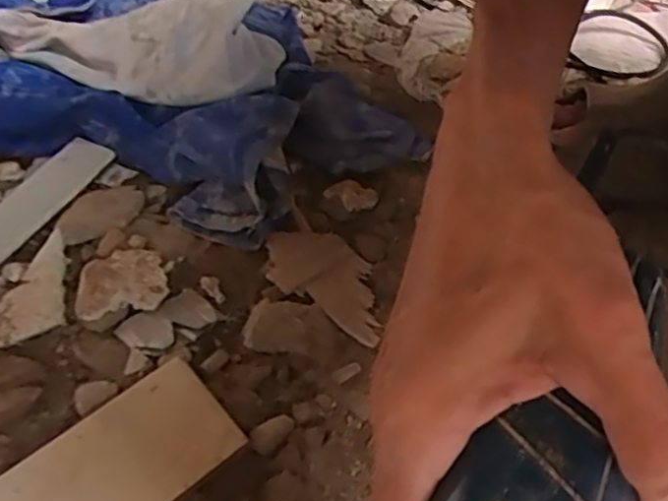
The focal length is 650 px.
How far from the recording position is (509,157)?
19.7cm

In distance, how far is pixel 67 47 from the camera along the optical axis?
0.575 m

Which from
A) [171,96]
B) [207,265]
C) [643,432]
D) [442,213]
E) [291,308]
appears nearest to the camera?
[643,432]

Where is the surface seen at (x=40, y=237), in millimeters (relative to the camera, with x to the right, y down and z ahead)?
(-202, -10, 516)

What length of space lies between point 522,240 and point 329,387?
25.1 cm

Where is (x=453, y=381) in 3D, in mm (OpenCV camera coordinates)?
(35, 38, 186)

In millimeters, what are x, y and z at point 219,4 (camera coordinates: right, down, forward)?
(-90, -209, 578)

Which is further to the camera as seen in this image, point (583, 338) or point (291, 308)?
point (291, 308)

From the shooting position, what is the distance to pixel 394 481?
0.638 ft

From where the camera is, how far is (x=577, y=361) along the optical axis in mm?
175

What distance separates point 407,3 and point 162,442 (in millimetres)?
517

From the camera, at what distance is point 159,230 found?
51.1 cm

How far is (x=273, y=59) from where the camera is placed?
556 millimetres

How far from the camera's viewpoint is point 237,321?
1.507ft

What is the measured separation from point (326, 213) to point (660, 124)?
25.2cm

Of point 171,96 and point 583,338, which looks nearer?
point 583,338

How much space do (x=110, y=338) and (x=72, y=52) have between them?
0.259m

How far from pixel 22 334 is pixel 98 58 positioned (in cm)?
24.3

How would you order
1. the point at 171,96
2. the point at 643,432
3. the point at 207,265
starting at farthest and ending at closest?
the point at 171,96 → the point at 207,265 → the point at 643,432

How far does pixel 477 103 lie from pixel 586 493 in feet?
0.410

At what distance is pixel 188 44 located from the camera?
55.7 centimetres

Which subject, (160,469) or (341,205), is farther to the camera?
(341,205)

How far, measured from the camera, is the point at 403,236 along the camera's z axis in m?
0.492
